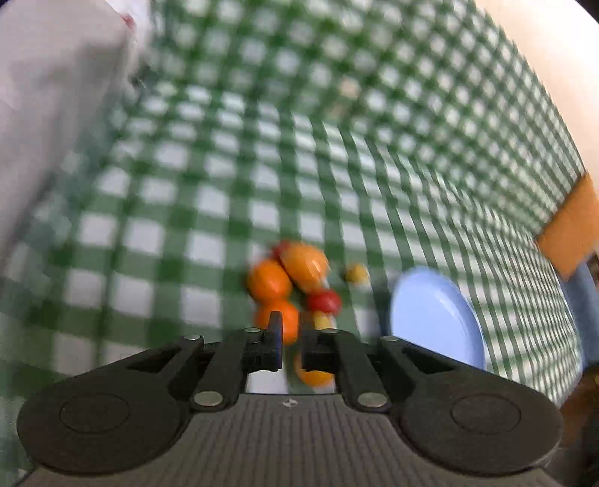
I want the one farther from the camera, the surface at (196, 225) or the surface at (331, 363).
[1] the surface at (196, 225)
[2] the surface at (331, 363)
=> 1
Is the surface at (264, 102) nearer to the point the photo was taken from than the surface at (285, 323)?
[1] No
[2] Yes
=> 1
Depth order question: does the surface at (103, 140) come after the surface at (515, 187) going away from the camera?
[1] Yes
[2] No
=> 2
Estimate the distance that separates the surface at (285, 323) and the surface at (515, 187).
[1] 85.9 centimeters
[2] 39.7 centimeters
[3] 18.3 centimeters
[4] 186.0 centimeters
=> 1
